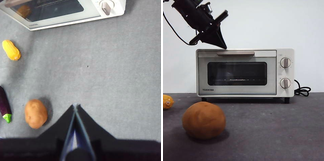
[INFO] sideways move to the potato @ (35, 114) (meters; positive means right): -0.118
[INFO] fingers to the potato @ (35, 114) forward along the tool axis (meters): 0.265
